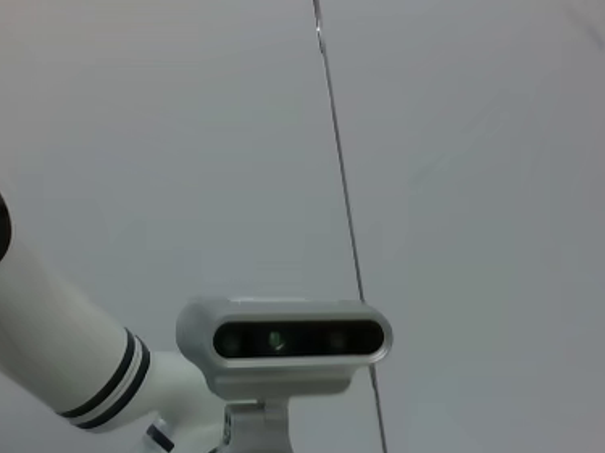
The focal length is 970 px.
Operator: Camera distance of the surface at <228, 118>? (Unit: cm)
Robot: About 85.0 centimetres.
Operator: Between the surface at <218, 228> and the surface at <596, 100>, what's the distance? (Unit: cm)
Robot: Somewhere around 34.8 centimetres.
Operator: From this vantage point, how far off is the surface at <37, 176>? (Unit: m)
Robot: Estimated at 0.842 metres.
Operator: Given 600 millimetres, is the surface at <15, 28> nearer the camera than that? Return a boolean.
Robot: False
